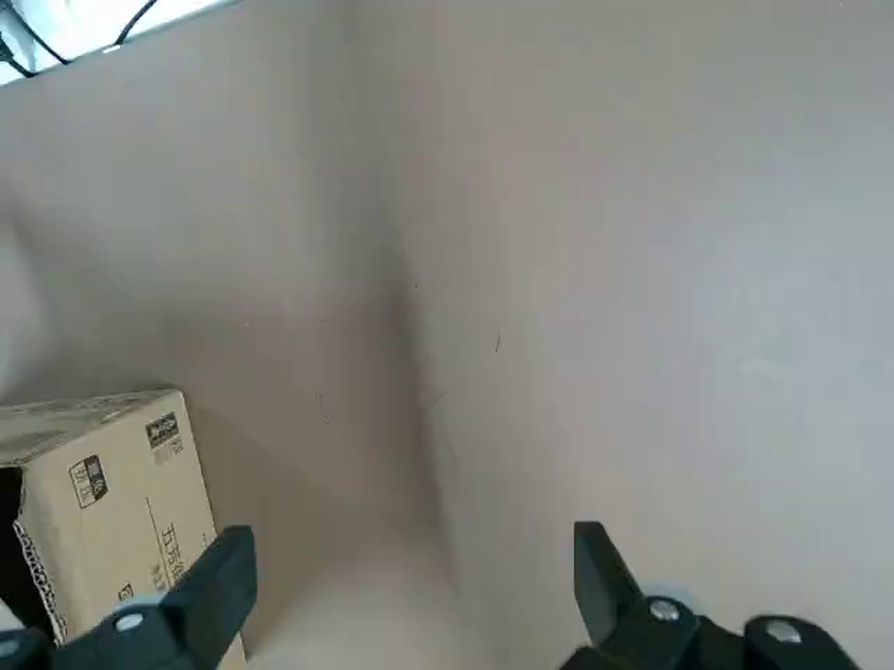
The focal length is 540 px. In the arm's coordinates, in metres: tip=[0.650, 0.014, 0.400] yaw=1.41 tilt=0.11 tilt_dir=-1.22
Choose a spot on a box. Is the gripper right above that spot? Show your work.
Box: at (106, 522)
Going straight down, the gripper lands at: (479, 326)
Offset right in the picture ~ -0.302 m
Offset up in the picture ~ -0.145 m
Picture right, in the arm's axes = (cos(yaw), sin(yaw)) = (cos(1.41), sin(1.41)) = (0.160, 0.987)
Picture up, in the arm's axes = (-sin(yaw), cos(yaw)) = (-0.987, 0.160)
Move = offset right * picture right + offset up * picture up = -0.302 * (0.160, 0.987) + (-0.145) * (-0.987, 0.160) = (0.095, -0.321) m
Goal = tip + move = (0.650, 0.014) + (0.095, -0.321) = (0.745, -0.307) m
Length of the move = sqrt(0.095**2 + (-0.321)**2) = 0.335 m
Lined up (within 0.02 m)? 0.335 >= 0.02, so no
